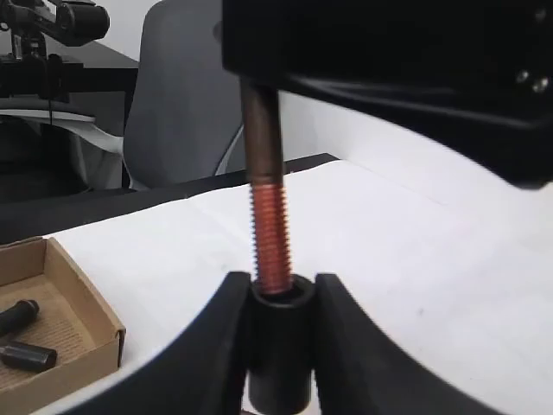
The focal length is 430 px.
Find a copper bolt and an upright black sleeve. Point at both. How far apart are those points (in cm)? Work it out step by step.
Copper bolt: at (269, 215), depth: about 10.0 cm
Upright black sleeve: at (281, 355), depth: about 10.1 cm
Difference across the image: about 3.3 cm
Depth difference = 10.1 - 10.0 = 0.1 cm
Straight-line distance = sqrt(difference across the image^2 + depth difference^2) = sqrt(3.3^2 + 0.1^2) = 3.3 cm
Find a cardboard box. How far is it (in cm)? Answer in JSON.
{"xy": [82, 303], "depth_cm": 37.3}
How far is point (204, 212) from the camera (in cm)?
59.1
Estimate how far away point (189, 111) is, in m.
0.997
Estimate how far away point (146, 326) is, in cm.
38.8
